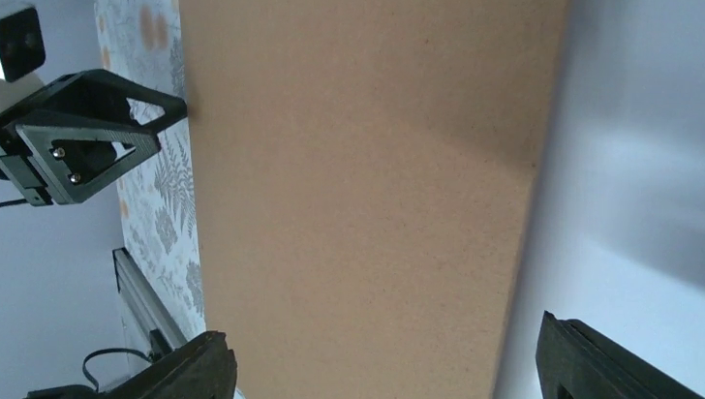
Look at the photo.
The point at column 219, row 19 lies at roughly 27.6 centimetres from the camera.
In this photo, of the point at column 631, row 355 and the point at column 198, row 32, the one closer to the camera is the point at column 631, row 355.
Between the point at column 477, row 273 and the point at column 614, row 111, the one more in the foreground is the point at column 614, row 111.
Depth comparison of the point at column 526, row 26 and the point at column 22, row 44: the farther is the point at column 22, row 44.
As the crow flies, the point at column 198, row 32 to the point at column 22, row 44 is 11.0 centimetres.
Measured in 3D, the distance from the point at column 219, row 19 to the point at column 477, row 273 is 23.2 centimetres.
